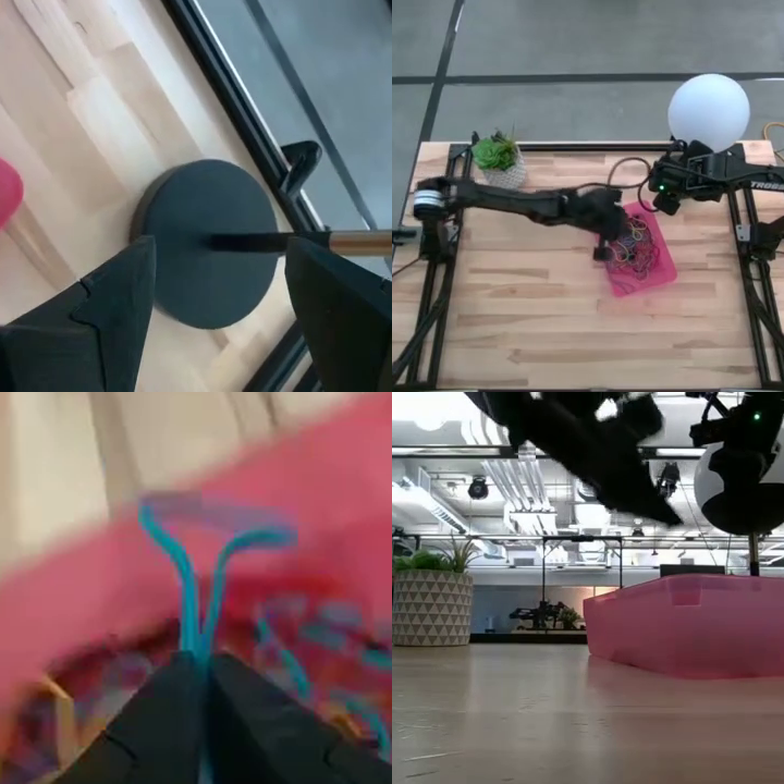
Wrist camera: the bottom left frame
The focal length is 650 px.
Is distance camera to point 261,534 smaller than 0.21 m?
=> No
Is distance camera to point 357,435 smaller than 0.23 m?
=> No
Is distance camera to point 150,670 smaller than 0.6 m?
=> Yes
Is distance camera to point 246,566 smaller than 0.5 m?
=> Yes
Is distance camera to point 229,416 smaller than 0.2 m?
=> No
Is distance camera to point 183,495 smaller than 0.2 m?
=> No
